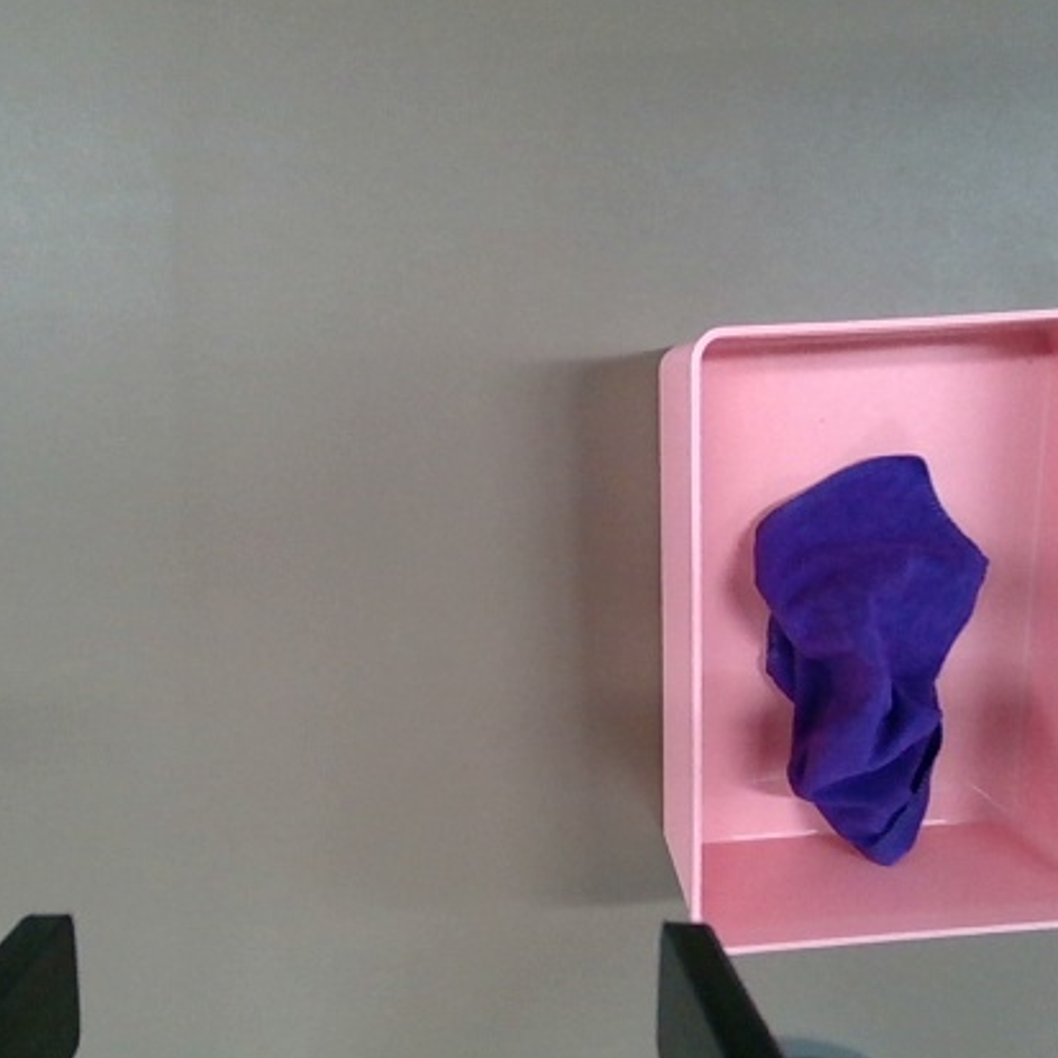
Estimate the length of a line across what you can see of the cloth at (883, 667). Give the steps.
True size ≈ 22.7 cm
Edges: (857, 464), (907, 851)
Size in the image = √((907 - 857)² + (851 - 464)²) = 390 px
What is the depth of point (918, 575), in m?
0.550
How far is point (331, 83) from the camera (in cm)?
50.7
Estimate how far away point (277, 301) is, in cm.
53.0
